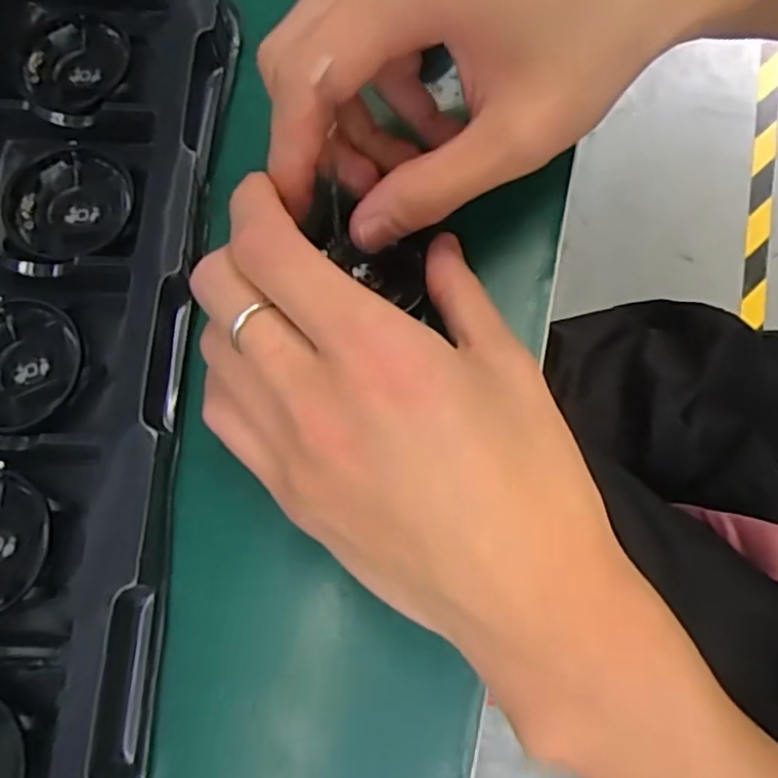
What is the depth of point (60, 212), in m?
0.227
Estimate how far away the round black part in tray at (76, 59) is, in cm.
24.4
